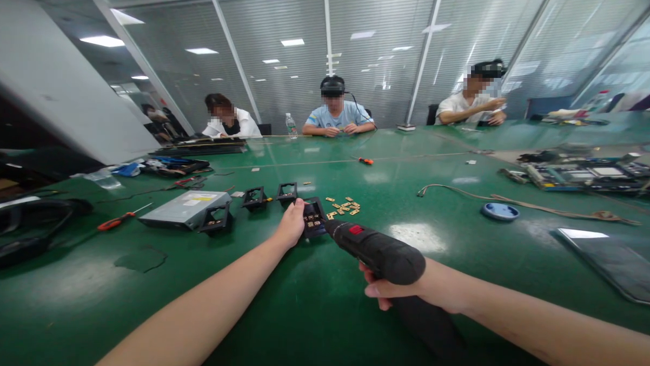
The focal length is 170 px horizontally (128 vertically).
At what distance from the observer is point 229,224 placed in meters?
0.445

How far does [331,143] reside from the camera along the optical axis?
1.446 meters

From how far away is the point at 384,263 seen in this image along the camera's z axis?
0.148 metres

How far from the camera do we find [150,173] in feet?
2.883

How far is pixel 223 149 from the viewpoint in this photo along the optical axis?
44.42 inches

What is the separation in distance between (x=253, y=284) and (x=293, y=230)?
0.415 ft

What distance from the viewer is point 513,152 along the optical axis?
0.783 m

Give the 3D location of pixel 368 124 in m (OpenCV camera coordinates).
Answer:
(0.371, -0.672, 1.518)

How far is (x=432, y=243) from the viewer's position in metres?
0.336

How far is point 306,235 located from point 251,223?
0.635 ft

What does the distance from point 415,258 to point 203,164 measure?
1.068m

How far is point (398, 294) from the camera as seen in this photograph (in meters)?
0.166

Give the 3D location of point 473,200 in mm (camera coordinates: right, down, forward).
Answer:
(423, 66, 478)

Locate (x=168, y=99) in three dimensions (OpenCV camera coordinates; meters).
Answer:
(-2.266, -1.592, 2.542)

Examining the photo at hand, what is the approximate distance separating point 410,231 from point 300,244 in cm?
25.0

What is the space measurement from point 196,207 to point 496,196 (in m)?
0.853

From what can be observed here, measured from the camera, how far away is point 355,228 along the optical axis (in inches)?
8.28

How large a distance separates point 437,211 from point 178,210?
0.710 m
